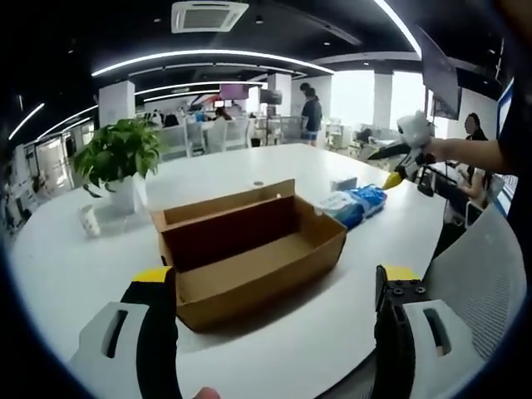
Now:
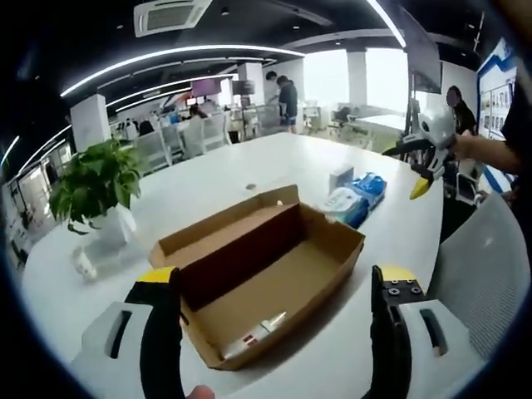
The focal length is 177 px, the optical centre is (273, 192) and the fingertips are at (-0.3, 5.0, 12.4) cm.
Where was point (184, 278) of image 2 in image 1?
[174, 237]
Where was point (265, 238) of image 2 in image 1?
[257, 220]
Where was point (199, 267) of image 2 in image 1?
[192, 230]
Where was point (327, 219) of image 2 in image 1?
[315, 211]
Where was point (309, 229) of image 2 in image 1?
[301, 222]
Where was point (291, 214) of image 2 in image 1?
[285, 204]
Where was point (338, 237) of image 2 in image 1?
[323, 229]
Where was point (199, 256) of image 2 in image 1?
[194, 221]
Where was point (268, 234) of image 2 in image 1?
[260, 217]
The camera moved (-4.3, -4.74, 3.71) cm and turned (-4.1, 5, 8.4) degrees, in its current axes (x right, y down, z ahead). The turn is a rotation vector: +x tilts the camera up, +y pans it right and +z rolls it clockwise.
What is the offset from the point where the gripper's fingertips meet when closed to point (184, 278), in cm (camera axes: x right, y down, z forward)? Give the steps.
Same point in image 1: (174, 237)
Lens distortion: too large to triangulate
Depth ≈ 22.5 cm
Right of the camera ≈ -14.0 cm
Down from the camera ≈ 13.3 cm
From the fingertips = (right, down, depth) - fingertips = (-14.0, 13.3, 22.5) - (-0.3, 5.0, 12.4) = (-13.7, 8.3, 10.1) cm
Between the fingers? no
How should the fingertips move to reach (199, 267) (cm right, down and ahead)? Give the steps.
Same point in image 1: (192, 230)
Lens distortion: too large to triangulate
Depth ≈ 24.2 cm
Right of the camera ≈ -11.6 cm
Down from the camera ≈ 11.7 cm
From the fingertips = (right, down, depth) - fingertips = (-11.6, 11.7, 24.2) - (-0.3, 5.0, 12.4) = (-11.3, 6.7, 11.8) cm
Between the fingers? no
